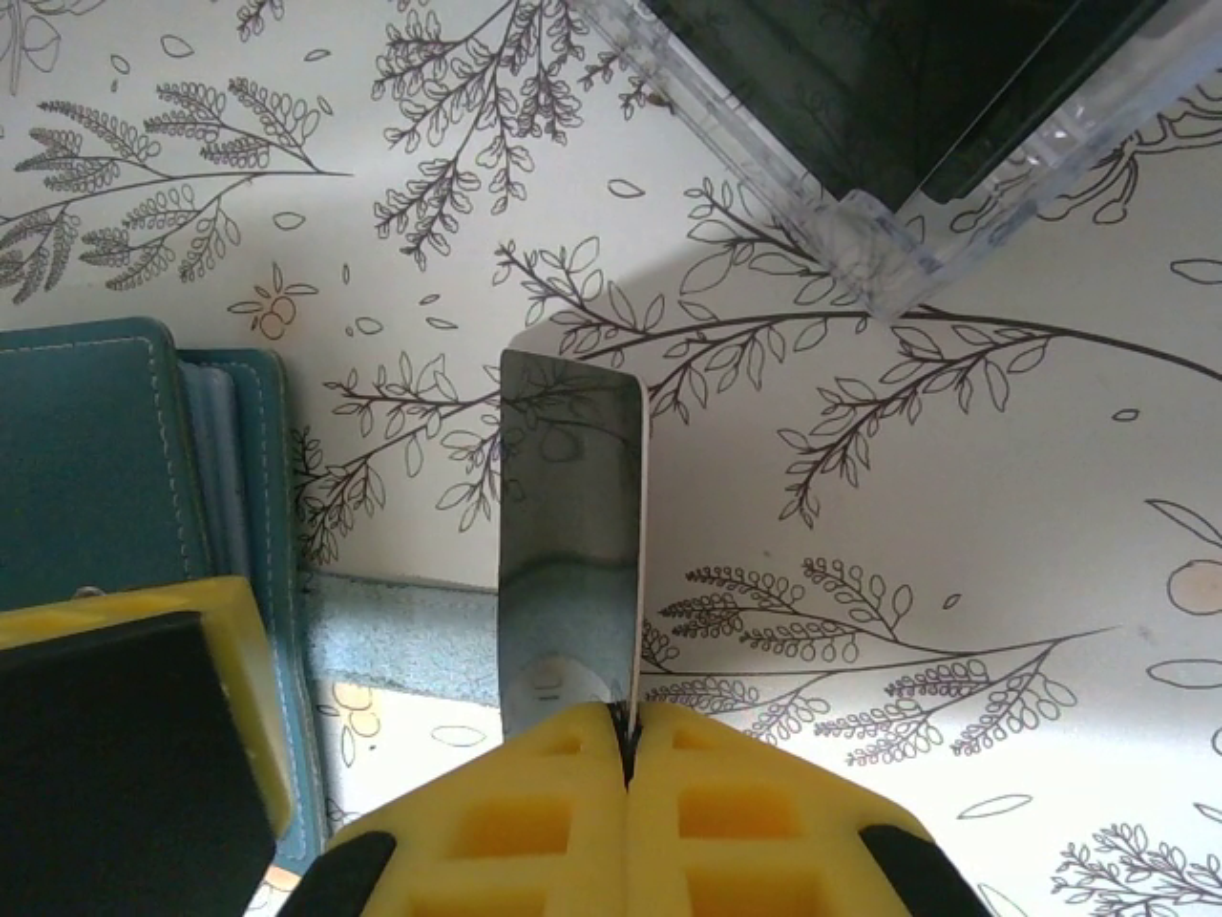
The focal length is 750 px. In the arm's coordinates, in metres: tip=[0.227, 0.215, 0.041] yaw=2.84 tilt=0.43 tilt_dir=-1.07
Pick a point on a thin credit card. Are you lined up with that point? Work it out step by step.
Thin credit card: pixel (575, 419)
Where the gripper would land: (682, 649)
Gap right in the picture ≈ -0.012 m
Gap up in the picture ≈ 0.039 m
Picture right, in the arm's axes = (cos(yaw), sin(yaw)) = (cos(2.84), sin(2.84)) = (-0.955, 0.297)
Picture up, in the arm's axes = (-sin(yaw), cos(yaw)) = (-0.297, -0.955)
Move = gap right × picture right + gap up × picture up = -0.012 × (-0.955, 0.297) + 0.039 × (-0.297, -0.955) = (0.000, -0.041) m
Goal = tip + move = (0.227, 0.215) + (0.000, -0.041) = (0.227, 0.174) m
Length of the move = √(0.000² + (-0.041)²) = 0.041 m
Lined up (within 0.02 m)? 0.041 ≥ 0.02, so no
